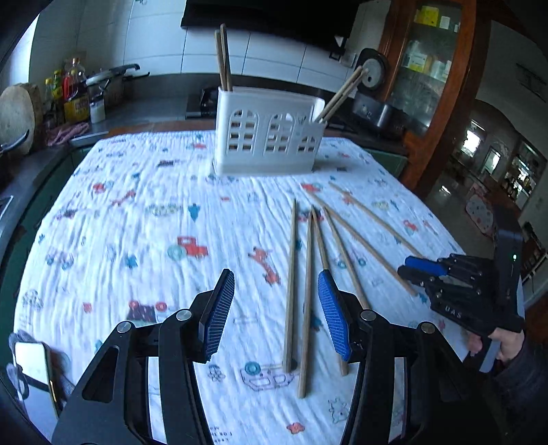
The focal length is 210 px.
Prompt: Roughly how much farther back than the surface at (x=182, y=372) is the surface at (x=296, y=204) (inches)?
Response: 10.8

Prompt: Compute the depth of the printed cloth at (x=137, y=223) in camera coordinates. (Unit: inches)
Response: 9.0

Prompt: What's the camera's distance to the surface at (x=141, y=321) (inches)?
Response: 5.8

